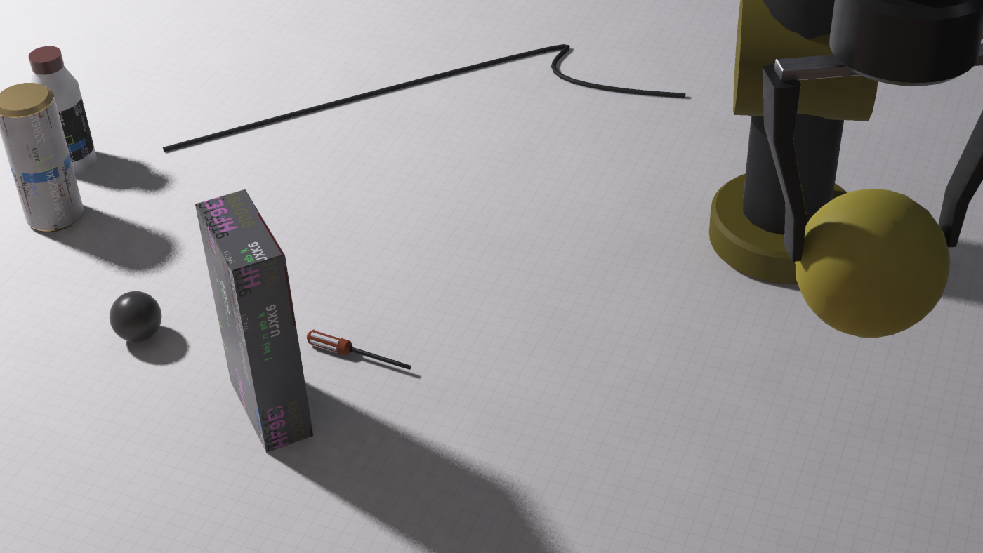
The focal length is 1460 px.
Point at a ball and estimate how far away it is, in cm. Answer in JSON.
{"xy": [135, 316], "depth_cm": 120.6}
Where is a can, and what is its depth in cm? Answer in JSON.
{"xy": [39, 157], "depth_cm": 129.9}
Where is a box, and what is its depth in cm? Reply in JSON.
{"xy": [255, 318], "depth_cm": 104.7}
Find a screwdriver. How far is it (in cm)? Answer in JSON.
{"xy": [344, 347], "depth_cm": 120.5}
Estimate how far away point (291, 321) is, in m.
1.06
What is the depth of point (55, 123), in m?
1.30
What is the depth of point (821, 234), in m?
0.71
